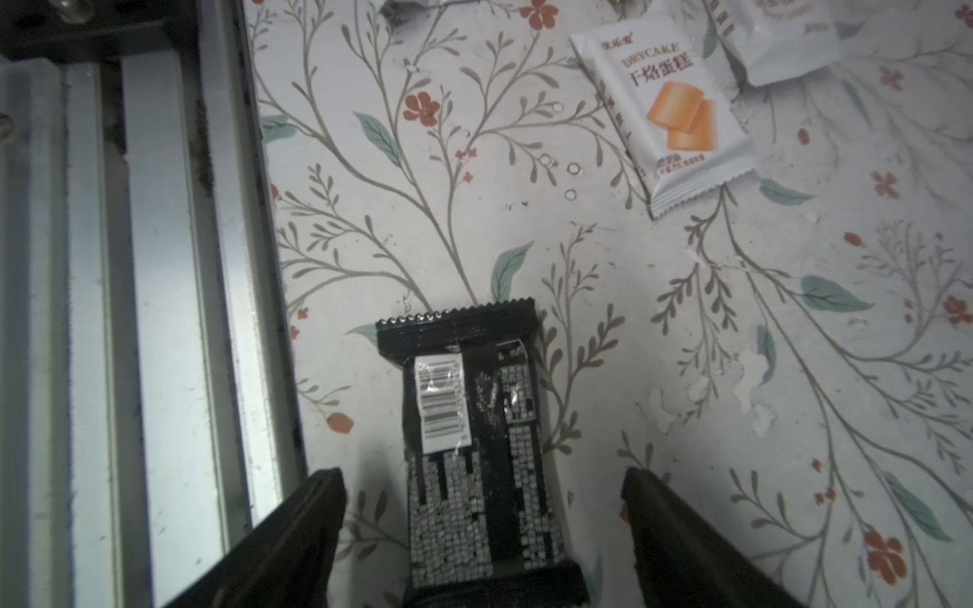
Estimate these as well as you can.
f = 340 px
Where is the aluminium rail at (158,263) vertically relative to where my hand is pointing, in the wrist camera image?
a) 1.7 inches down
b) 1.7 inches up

b

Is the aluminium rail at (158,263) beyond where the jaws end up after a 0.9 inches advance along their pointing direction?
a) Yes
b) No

a

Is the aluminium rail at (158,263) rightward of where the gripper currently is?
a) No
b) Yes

a

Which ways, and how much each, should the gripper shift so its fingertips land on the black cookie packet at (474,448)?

0.1 inches to the left, then 0.0 inches up, then 0.5 inches forward.

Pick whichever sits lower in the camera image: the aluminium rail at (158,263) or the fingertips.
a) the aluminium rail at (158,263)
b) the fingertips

b

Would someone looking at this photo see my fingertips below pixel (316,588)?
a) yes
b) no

b

